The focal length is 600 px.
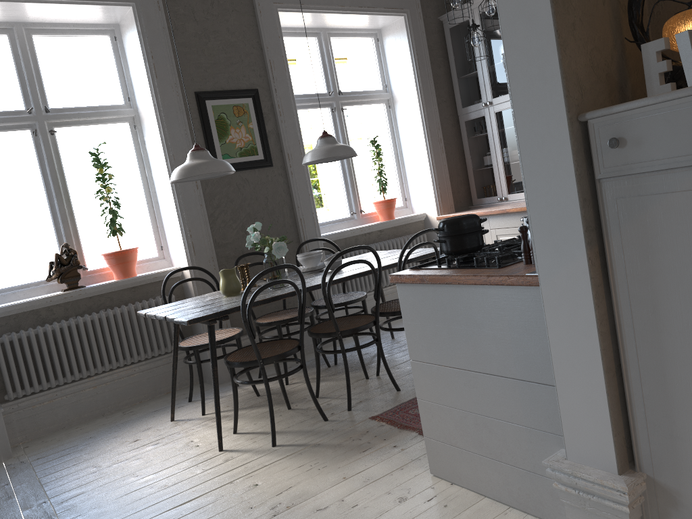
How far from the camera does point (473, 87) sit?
573 cm

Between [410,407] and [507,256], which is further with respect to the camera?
[410,407]

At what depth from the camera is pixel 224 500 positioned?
2.59m

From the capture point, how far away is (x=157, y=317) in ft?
11.2

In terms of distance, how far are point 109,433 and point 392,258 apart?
6.99 feet

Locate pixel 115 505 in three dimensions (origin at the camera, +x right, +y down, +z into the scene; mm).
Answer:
(-1169, 1125, 2735)

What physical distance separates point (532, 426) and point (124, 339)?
3.19 m

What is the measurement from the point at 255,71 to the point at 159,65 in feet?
2.50

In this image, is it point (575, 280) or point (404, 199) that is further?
point (404, 199)

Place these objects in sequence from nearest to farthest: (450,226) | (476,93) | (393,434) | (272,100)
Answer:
1. (450,226)
2. (393,434)
3. (272,100)
4. (476,93)

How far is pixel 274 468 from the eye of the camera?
9.27ft

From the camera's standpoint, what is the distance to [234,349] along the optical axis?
452 centimetres

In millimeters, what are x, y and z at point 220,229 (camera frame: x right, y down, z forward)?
(-1146, -228, 4536)

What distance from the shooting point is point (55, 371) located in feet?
13.2

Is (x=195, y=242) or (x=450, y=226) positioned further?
(x=195, y=242)

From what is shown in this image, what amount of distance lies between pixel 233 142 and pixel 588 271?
353 cm

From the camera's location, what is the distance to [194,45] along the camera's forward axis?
14.6 feet

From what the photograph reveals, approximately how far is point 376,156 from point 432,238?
98 cm

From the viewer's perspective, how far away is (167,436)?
3.52 m

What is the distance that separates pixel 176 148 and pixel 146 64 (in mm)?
612

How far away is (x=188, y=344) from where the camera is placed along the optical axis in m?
3.86

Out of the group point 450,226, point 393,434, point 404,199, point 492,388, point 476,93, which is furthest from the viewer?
point 404,199

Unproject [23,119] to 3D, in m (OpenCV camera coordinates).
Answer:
(-2.39, -0.96, 4.10)
